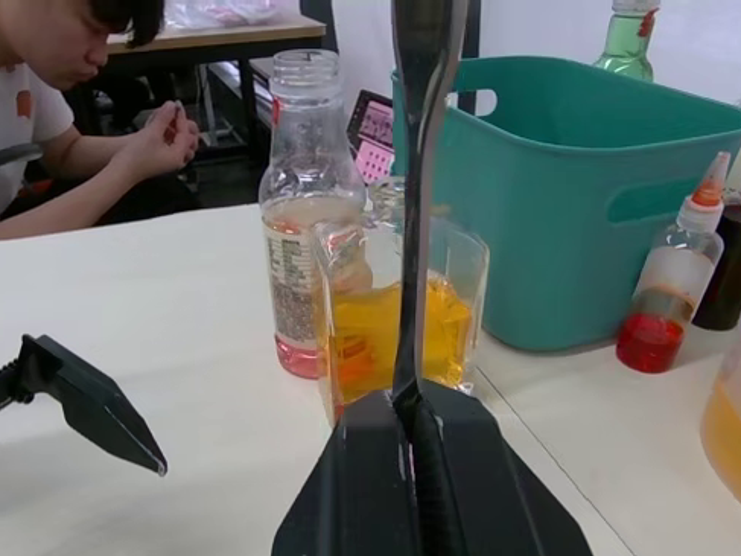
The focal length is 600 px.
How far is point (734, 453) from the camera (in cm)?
32.9
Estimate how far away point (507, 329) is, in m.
0.43
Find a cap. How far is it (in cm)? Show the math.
Position in the image: (700, 214)
Opposite edges: (692, 231), (729, 156)
Size in the image = sqrt((729 - 692)**2 + (231 - 156)**2) = 84 px
Physical size ~ 4.9 cm
Distance from the camera = focal length * physical size / size in the image = 600 * 4.9 / 84 = 35.0 cm
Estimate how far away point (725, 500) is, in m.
0.33
